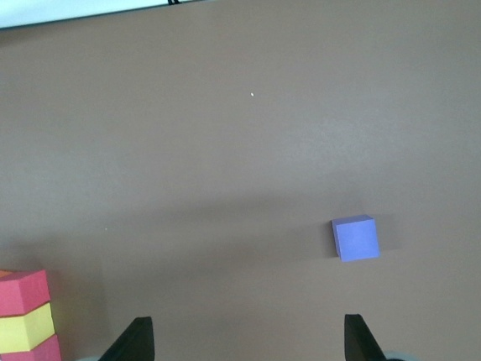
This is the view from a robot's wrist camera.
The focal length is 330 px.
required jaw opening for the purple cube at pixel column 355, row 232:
64 millimeters
